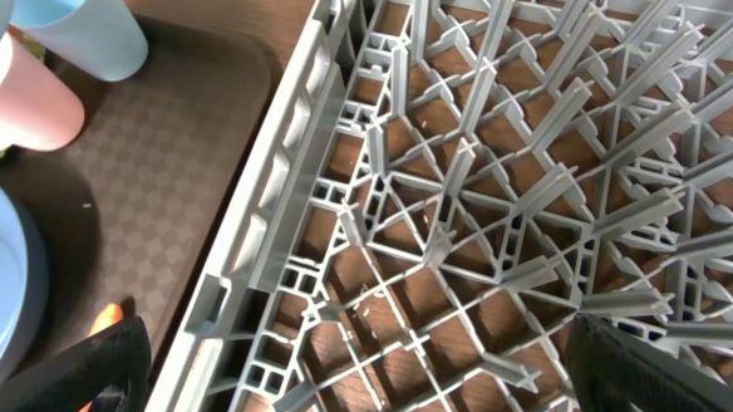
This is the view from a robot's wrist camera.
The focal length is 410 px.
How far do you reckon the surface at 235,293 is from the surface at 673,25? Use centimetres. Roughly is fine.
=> 38
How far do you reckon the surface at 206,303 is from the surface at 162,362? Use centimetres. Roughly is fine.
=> 12
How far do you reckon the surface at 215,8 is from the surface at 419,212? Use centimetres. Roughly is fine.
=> 27
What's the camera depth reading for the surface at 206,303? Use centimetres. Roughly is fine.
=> 21
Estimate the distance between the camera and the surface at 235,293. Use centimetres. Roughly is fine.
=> 23
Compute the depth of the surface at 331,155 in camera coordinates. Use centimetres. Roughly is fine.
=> 31
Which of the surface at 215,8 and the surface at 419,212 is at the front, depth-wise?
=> surface at 419,212
